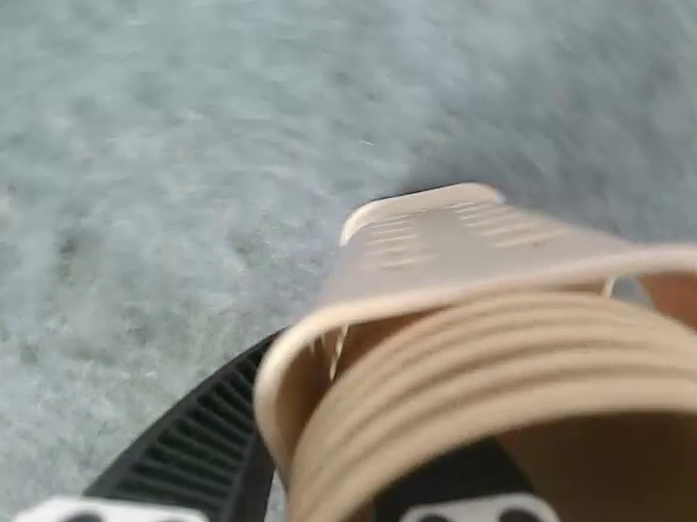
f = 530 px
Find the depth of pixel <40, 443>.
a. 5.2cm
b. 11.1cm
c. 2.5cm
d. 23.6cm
d
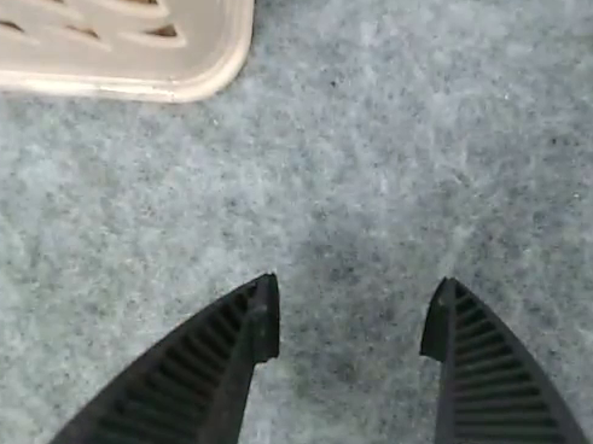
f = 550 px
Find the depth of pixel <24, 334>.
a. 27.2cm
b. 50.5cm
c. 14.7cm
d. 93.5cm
c
